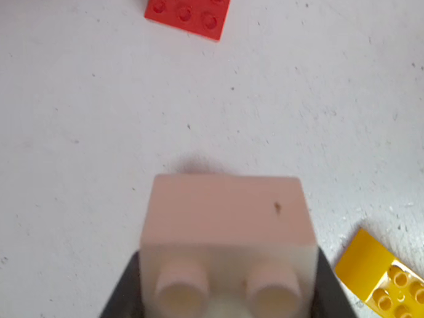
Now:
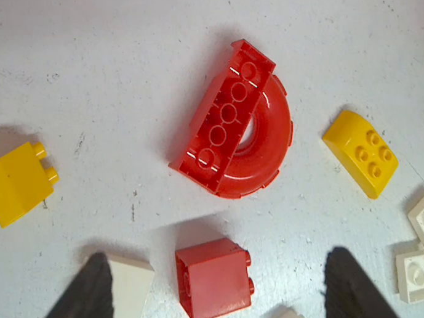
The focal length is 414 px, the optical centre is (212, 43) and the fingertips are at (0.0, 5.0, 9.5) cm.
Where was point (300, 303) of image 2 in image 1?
out of view
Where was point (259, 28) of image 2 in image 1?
[231, 148]
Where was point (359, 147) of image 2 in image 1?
[379, 290]
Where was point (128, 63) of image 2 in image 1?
[78, 229]
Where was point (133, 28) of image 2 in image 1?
[77, 187]
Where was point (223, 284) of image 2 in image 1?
out of view
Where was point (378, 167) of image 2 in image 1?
[408, 315]
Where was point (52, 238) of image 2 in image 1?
out of view
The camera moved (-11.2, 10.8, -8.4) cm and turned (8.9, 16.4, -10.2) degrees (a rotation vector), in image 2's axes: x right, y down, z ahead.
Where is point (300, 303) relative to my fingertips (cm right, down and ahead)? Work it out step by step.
In image 1: out of view, so can't triangulate
Estimated depth ≈ 30.1 cm
Right of the camera ≈ 6.4 cm
Down from the camera ≈ 17.7 cm
Offset = (right, down, depth) − fingertips = (6.4, 17.7, 30.1) − (0.0, 5.0, 9.5) = (6.4, 12.7, 20.6) cm
Between the fingers? no
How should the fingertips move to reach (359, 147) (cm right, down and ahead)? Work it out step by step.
In image 1: (379, 290)
Lens distortion: small
Without the rotation = (379, 290) rotated by (-8.9, -16.4, 10.2) degrees = (211, 386)
Shift in y = 386 − 147 = 239 px
Pixels from centre = 386 − 43 = 343 px
Depth = (focal length × move down − pixels from centre × move ahead) ÷ shift = (414 × 10.8 − 343 × (-8.4)) ÷ 239 = (4471.2 − (-2881.2)) ÷ 239 = 7352.4 ÷ 239 = 30.8 cm
Right of the camera ≈ 11.0 cm
Down from the camera ≈ 7.2 cm
Offset = (right, down, depth) − fingertips = (11.0, 7.2, 30.8) − (0.0, 5.0, 9.5) = (11.0, 2.2, 21.3) cm
Between the fingers? no
